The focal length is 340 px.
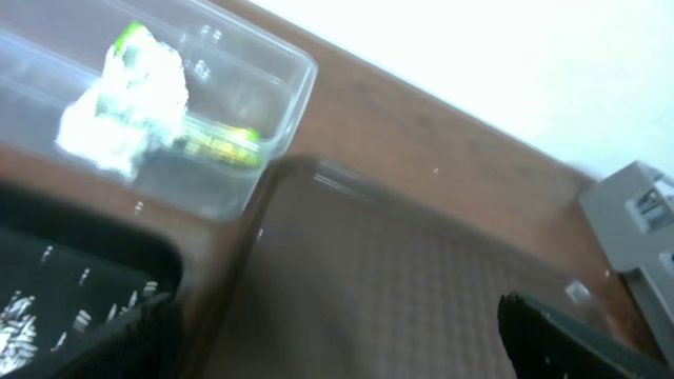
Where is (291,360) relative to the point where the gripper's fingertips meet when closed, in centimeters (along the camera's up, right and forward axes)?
(-8.0, -3.1, 13.1)

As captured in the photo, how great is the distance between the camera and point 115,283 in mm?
208

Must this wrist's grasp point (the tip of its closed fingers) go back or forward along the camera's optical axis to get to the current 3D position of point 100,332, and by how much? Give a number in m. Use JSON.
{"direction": "back", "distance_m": 0.026}

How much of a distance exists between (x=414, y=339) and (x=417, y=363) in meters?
0.02

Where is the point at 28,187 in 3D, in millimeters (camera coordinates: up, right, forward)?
(2, -205, 223)

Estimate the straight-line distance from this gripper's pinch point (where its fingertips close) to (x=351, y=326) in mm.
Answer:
180

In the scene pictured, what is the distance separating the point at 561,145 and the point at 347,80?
0.43m

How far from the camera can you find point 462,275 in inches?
13.71

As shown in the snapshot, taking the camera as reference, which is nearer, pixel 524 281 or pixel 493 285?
pixel 493 285

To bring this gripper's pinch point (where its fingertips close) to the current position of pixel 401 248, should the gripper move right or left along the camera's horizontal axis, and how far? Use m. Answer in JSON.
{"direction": "right", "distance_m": 0.061}

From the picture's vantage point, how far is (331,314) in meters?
0.26

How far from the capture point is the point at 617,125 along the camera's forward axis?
1.939 feet

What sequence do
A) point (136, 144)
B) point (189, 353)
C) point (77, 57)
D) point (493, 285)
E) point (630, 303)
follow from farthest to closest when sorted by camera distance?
point (630, 303)
point (493, 285)
point (77, 57)
point (136, 144)
point (189, 353)

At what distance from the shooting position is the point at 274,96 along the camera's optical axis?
0.30m

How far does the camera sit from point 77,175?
0.790 ft

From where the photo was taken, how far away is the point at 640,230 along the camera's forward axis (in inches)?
18.84

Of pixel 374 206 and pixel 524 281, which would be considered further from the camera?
pixel 524 281

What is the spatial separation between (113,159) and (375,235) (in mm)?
223

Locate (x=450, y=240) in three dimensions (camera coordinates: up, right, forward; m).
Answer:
(-0.055, 0.120, 0.372)

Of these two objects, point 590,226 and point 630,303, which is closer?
point 630,303

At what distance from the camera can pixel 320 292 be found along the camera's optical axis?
26.7cm

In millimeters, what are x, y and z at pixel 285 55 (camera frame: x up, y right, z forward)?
(111, -44, 280)

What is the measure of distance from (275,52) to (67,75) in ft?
0.59

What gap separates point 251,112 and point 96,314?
0.20m

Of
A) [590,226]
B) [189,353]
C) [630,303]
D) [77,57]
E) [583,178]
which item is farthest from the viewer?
[583,178]

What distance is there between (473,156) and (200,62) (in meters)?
0.40

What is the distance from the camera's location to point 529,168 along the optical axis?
1.890ft
